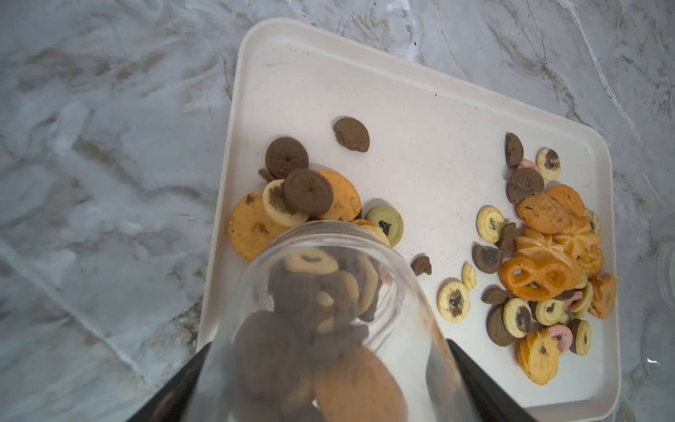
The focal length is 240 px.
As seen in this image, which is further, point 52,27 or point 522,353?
point 522,353

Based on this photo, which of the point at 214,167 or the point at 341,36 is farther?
the point at 341,36

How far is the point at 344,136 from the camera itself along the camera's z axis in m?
0.175

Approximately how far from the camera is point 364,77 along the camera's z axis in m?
0.188

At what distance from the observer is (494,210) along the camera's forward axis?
8.31 inches

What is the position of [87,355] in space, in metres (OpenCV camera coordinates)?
(-0.133, 0.068, 0.128)

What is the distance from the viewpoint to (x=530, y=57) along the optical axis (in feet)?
0.831

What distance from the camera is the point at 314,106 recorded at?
0.173 meters

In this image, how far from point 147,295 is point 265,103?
13.4 cm

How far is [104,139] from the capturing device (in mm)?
137

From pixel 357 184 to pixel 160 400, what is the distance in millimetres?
149

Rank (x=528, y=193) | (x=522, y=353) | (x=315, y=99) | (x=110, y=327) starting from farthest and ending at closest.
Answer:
(x=528, y=193)
(x=522, y=353)
(x=315, y=99)
(x=110, y=327)

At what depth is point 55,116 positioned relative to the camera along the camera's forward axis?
0.132 metres

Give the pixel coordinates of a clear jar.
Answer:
[321,292]

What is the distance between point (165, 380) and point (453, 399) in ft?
0.504

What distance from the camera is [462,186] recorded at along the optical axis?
20.8cm

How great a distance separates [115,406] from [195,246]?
0.293 feet

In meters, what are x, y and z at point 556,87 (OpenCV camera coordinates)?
(0.248, -0.138, 0.262)
